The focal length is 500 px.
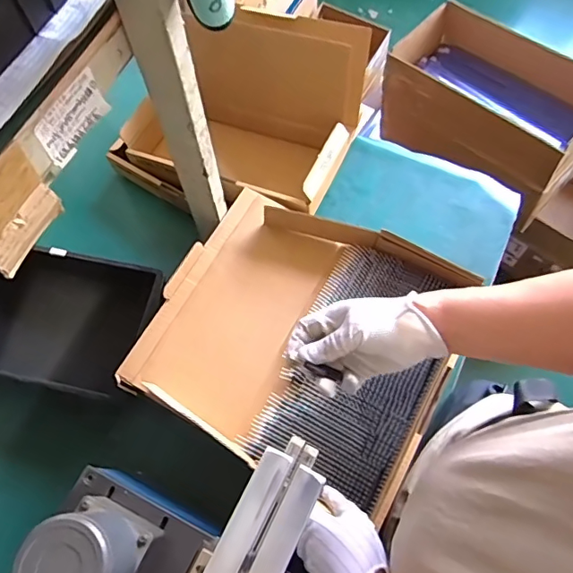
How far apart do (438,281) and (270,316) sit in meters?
0.230

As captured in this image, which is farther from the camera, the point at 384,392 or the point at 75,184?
the point at 75,184

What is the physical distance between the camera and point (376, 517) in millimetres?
558

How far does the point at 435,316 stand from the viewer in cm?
47.7

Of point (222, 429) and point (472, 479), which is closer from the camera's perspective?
point (472, 479)

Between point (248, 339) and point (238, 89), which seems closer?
point (248, 339)

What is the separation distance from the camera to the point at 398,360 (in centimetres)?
48.7

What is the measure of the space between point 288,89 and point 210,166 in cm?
26.1

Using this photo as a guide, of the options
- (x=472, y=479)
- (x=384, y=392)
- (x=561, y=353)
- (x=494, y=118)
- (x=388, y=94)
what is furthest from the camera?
(x=388, y=94)

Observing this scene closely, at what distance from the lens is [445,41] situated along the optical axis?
4.468ft

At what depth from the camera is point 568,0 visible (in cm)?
232.5

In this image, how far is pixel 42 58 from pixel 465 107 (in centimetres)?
95.7

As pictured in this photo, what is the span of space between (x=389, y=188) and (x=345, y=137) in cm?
15.2

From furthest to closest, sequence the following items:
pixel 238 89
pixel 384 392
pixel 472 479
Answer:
pixel 238 89 → pixel 384 392 → pixel 472 479

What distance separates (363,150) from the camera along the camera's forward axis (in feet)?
3.047

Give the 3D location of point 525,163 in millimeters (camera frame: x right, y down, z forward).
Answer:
(536, -277, 1126)

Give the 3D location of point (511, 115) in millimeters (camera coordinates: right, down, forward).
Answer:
(564, -429, 1254)

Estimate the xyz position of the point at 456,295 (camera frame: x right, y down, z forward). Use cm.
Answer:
(16.4, 0.8, 48.4)

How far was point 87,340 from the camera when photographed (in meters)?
0.861

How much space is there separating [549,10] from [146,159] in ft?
7.751

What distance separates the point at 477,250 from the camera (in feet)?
2.806

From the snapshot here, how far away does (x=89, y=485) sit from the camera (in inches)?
20.91

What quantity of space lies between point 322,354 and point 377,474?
0.191 metres
